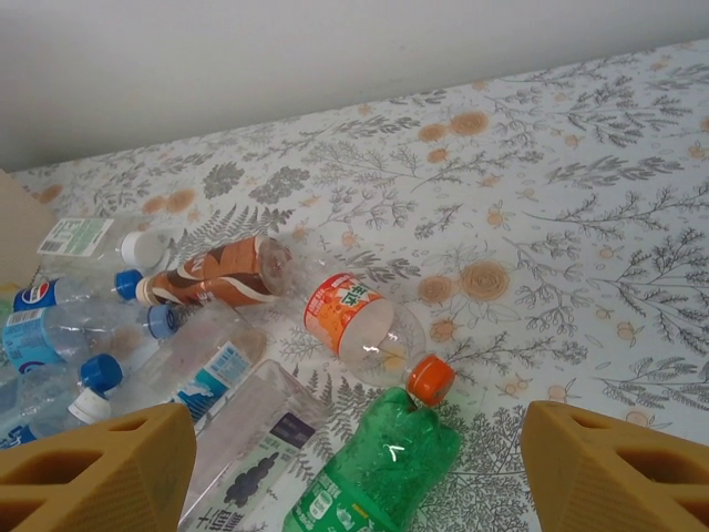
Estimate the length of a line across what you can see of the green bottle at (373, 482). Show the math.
Real span ≈ 5.5 cm
Endpoints: (337, 454), (414, 513)
Span in pixels = sqrt((414 - 337)^2 + (513 - 454)^2) = 97 px
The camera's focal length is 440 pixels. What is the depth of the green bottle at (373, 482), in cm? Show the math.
Distance = focal length * real span / span in pixels = 440 * 5.5 / 97 = 24.9 cm
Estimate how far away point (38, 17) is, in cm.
55.9
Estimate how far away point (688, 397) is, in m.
0.274
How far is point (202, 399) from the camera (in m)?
0.342
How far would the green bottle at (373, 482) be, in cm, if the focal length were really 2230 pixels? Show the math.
Distance = focal length * real span / span in pixels = 2230 * 5.5 / 97 = 126.4 cm
